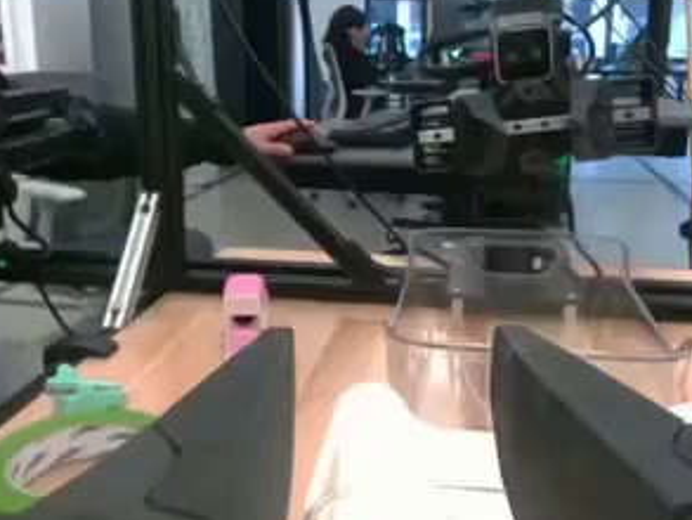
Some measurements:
Prompt: Estimate the depth separation of the spot at (296,320) relative to the spot at (386,429).
A) 55 cm B) 33 cm C) 20 cm
Response: B

Prompt: Under 30 cm from the camera, the spot at (95,426)?
A) No B) Yes
Response: A

Prompt: I want to know how far the spot at (341,417) is from the camera.
A) 39 cm B) 65 cm C) 14 cm D) 23 cm
Response: A

